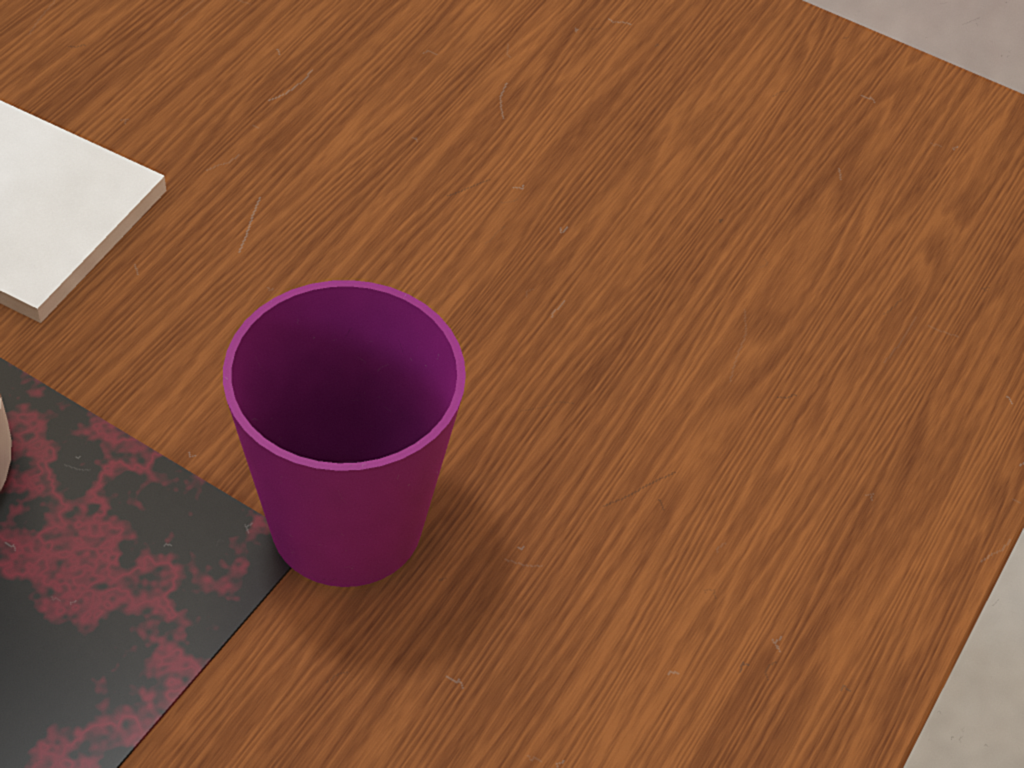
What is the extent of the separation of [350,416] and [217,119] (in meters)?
0.212

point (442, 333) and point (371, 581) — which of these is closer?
point (442, 333)

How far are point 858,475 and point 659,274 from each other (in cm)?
13.3

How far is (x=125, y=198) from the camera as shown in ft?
2.599

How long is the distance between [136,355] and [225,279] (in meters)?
0.056

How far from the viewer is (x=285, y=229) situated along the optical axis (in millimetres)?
800

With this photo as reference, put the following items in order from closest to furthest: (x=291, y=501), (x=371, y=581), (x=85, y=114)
(x=291, y=501)
(x=371, y=581)
(x=85, y=114)

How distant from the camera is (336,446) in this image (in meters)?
0.710

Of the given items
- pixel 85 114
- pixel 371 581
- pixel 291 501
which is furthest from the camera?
pixel 85 114

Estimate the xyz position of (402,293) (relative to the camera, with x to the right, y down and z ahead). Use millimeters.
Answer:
(-40, -33, 651)

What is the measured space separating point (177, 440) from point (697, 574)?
21.9cm

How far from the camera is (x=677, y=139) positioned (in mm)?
853

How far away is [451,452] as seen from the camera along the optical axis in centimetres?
73.0

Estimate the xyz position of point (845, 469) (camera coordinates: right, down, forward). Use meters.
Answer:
(0.140, 0.036, 0.739)

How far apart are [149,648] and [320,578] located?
2.73 inches

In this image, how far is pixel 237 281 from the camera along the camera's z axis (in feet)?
2.557

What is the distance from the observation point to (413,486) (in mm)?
632

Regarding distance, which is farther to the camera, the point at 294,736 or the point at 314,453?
the point at 314,453

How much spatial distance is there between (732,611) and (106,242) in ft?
1.044

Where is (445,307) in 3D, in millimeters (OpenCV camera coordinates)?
(-29, -34, 778)

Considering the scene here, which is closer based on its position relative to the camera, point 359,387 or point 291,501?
point 291,501

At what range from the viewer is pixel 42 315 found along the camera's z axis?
29.78 inches

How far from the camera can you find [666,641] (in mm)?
682
